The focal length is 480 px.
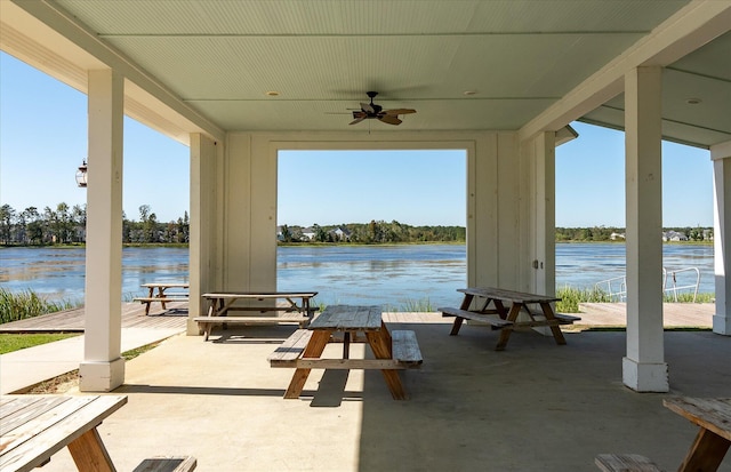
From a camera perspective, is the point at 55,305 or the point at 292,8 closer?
the point at 292,8

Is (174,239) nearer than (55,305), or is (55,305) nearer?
(55,305)

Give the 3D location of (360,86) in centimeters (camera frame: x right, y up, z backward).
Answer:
(-5, 150, -482)

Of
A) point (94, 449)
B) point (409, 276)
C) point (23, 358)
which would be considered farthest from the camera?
point (409, 276)

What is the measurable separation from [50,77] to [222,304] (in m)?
3.59

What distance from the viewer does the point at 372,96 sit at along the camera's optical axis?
5.07 meters

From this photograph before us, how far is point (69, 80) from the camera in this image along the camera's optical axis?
4090 mm

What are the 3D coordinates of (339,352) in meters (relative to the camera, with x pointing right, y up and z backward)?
(-0.28, -1.25, -5.16)

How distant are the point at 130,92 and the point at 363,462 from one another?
384 cm

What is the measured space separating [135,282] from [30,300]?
9.74m

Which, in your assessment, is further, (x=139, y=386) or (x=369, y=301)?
(x=369, y=301)

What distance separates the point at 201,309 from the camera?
6.34 meters

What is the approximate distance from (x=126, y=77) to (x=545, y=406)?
4202 mm

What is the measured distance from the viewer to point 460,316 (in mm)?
5879

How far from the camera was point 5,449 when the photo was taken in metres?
1.24

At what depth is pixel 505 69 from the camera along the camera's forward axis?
4.34 meters

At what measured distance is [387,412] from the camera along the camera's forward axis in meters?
3.21

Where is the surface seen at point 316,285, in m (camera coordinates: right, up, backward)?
(-2.04, -2.06, -20.16)

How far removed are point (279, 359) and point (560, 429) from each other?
1917mm

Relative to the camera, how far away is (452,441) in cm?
272

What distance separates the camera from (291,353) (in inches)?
143

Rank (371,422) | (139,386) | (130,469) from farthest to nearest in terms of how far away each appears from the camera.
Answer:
(139,386) > (371,422) > (130,469)

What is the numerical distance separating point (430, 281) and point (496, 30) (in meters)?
17.5
